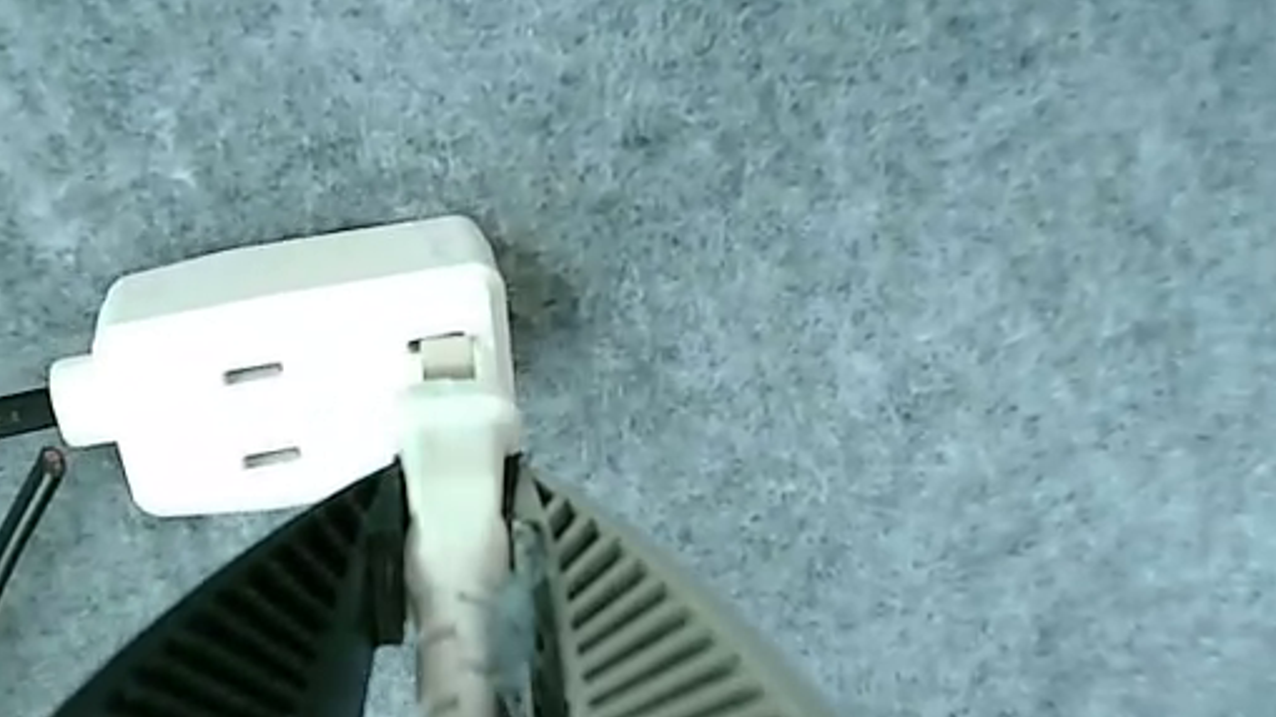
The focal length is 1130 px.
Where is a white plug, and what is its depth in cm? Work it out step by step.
Pixel: (219, 334)
Edge pixels: (56, 412), (506, 337)
Size in pixels = √((506 - 56)² + (412 - 337)²) = 456 px
Actual size ≈ 6.0 cm
Depth = focal length × actual size / size in pixels = 1130 × 6.0 / 456 = 14.9 cm
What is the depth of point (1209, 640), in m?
0.194
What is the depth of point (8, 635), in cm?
17.8
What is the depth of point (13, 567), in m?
0.173
